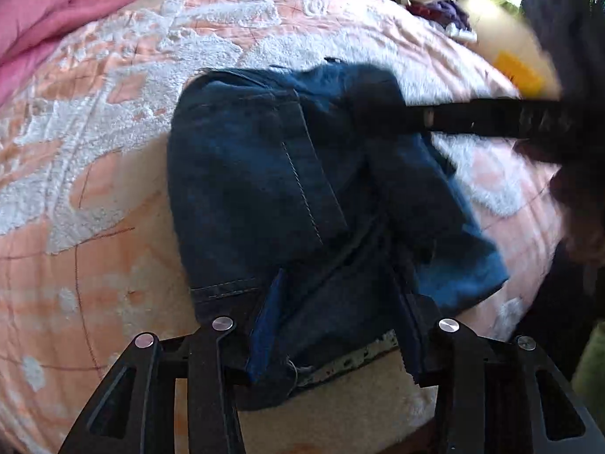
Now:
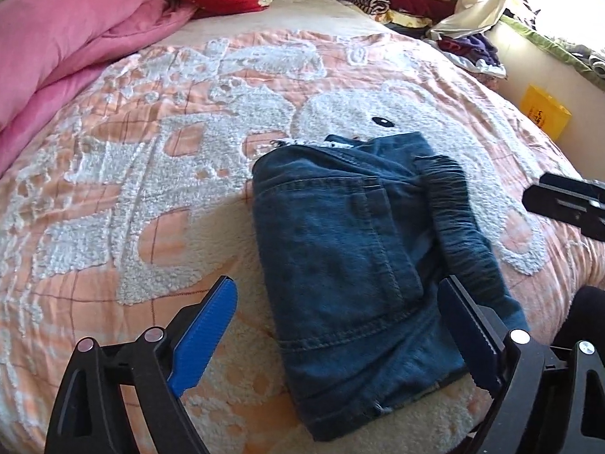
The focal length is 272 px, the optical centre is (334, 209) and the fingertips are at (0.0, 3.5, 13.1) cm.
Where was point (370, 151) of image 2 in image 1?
[314, 77]
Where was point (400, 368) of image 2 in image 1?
[321, 317]
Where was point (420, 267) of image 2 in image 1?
[346, 199]
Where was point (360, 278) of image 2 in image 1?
[269, 212]
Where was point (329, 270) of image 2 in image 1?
[234, 203]
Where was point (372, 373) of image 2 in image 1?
[285, 323]
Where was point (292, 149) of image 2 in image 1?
[208, 75]
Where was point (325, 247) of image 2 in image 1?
[229, 177]
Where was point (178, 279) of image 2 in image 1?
[102, 221]
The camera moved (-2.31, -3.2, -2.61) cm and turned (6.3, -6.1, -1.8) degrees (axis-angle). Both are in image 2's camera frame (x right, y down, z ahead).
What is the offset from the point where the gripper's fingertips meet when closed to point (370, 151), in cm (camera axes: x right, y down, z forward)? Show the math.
Same point in image 1: (314, 77)
Lens distortion: too large to triangulate
Depth ≈ 23.9 cm
Right of the camera = (x - centre x) * depth / focal length = (370 - 334) * 23.9 / 272 = 3.2 cm
Down from the camera = (y - centre y) * depth / focal length = (151 - 209) * 23.9 / 272 = -5.1 cm
From the fingertips = (right, down, depth) - fingertips = (3.2, -5.1, 23.9) - (0.0, 3.5, 13.1) = (3.2, -8.6, 10.8) cm
Would closing now pinch that exact spot? no
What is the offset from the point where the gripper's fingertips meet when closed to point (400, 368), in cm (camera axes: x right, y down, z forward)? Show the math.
Same point in image 1: (321, 317)
Lens distortion: too large to triangulate
Depth ≈ 11.9 cm
Right of the camera ≈ 3.4 cm
Down from the camera ≈ 8.1 cm
From the fingertips = (right, down, depth) - fingertips = (3.4, 8.1, 11.9) - (0.0, 3.5, 13.1) = (3.4, 4.6, -1.2) cm
Would closing now pinch that exact spot? no
